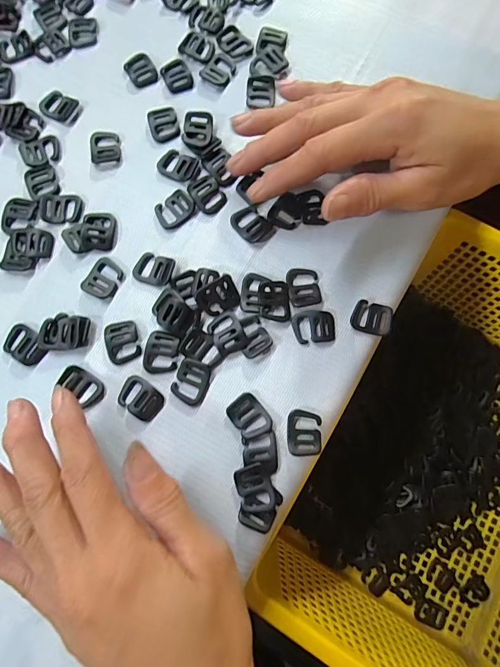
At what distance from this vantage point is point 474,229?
0.285 m

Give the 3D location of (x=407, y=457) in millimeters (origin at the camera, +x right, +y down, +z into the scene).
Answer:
(133, 105, 326)

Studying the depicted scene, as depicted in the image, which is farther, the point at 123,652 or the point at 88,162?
the point at 88,162

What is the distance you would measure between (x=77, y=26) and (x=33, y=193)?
0.125 meters

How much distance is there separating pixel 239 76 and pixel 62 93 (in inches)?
4.51

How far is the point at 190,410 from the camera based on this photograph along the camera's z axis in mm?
208

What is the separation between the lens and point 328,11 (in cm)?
26.7

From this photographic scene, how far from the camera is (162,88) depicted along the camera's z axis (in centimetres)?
25.0

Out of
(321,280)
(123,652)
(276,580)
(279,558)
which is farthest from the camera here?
(279,558)

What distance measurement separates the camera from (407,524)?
0.319 m

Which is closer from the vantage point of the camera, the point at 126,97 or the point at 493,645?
the point at 126,97

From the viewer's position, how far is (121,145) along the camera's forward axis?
0.793 ft

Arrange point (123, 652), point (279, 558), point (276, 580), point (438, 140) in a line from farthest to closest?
point (279, 558)
point (276, 580)
point (438, 140)
point (123, 652)

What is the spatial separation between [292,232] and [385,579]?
0.286m

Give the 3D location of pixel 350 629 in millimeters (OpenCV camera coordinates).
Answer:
(64, 188, 245)

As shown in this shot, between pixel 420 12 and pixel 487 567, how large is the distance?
42.2 centimetres

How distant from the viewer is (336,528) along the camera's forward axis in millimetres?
317

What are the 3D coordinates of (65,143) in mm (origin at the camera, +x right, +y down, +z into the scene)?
(-116, -119, 242)

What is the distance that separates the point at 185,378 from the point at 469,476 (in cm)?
27.4

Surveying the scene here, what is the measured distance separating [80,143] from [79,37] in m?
0.081

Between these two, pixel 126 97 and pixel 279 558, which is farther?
pixel 279 558

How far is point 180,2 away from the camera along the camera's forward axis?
0.265 meters

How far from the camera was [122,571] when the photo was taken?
5.69 inches
